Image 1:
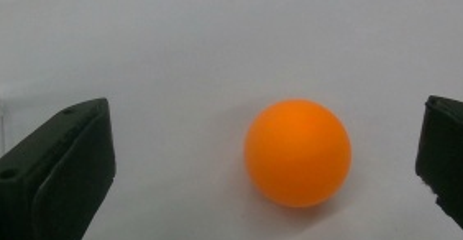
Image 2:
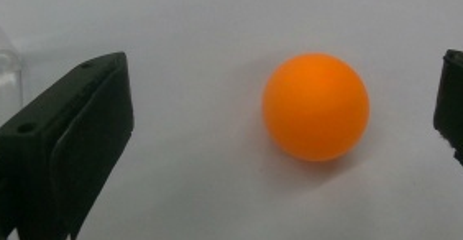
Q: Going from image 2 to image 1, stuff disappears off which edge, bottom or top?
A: bottom
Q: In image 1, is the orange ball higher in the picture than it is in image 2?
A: no
